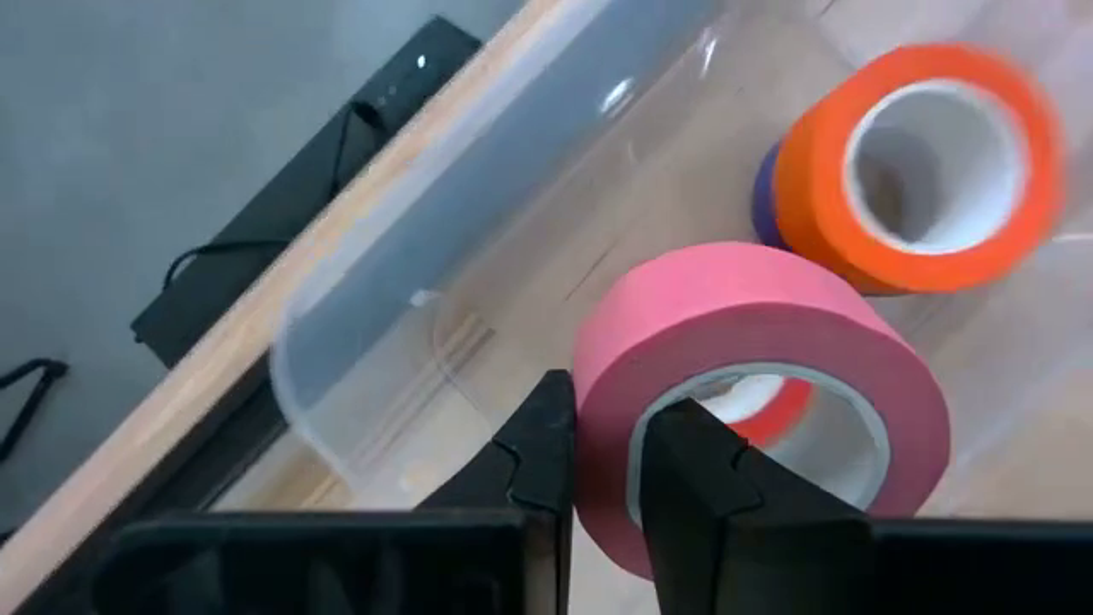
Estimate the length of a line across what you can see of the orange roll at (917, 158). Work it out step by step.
True size ~ 5.9 cm
Edge pixels: (914, 47), (922, 291)
Apparent size = sqrt((922 - 914)**2 + (291 - 47)**2) = 244 px
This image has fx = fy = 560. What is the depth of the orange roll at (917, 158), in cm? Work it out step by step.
Depth = focal length * true size / apparent size = 560 * 5.9 / 244 = 13.5 cm
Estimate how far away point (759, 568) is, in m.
0.052
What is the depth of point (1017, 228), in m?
0.131
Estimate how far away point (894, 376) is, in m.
0.087
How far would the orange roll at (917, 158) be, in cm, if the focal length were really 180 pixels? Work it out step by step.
Depth = focal length * true size / apparent size = 180 * 5.9 / 244 = 4.4 cm
